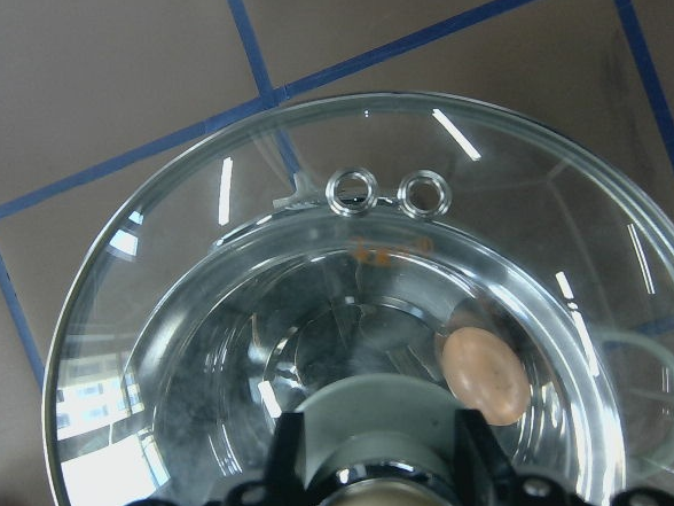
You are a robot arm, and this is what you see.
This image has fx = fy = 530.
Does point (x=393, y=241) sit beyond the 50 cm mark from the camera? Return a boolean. False
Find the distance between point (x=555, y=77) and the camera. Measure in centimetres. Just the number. 34.7
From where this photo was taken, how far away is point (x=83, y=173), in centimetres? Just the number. 39.6
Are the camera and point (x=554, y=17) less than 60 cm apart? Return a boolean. True
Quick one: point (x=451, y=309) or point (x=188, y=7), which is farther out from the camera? point (x=188, y=7)
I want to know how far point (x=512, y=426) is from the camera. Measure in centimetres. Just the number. 27.0
